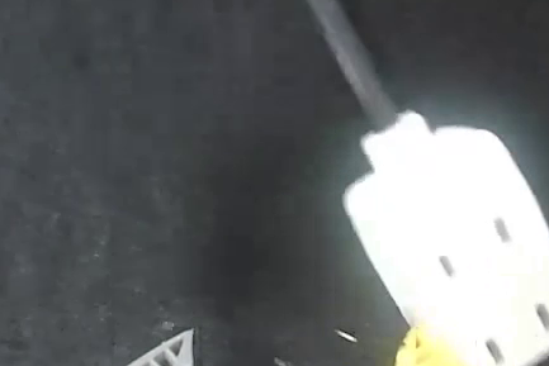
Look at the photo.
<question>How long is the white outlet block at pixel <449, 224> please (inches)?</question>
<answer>2.1</answer>
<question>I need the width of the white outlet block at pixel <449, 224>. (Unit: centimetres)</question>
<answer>3.2</answer>
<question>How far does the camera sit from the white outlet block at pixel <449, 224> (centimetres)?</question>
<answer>10.8</answer>
